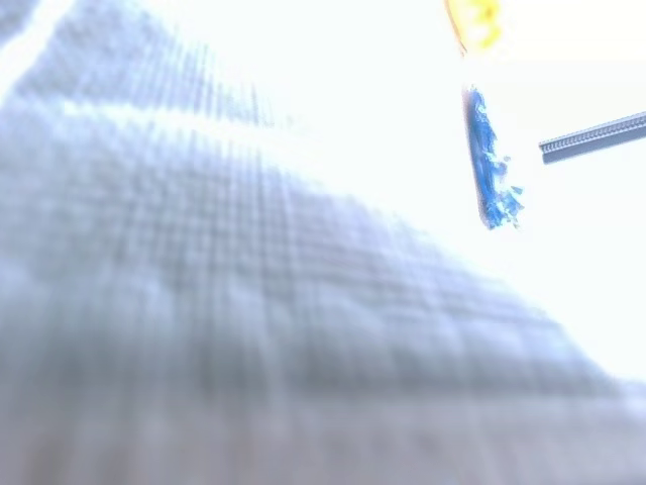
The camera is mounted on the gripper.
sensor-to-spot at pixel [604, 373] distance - 0.06 m.
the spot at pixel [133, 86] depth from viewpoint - 0.08 m.
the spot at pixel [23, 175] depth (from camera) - 0.06 m.
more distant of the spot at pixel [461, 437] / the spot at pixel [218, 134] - The spot at pixel [218, 134].
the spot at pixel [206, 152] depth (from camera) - 0.08 m.
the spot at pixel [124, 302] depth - 0.06 m.
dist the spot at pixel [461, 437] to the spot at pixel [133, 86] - 0.09 m.
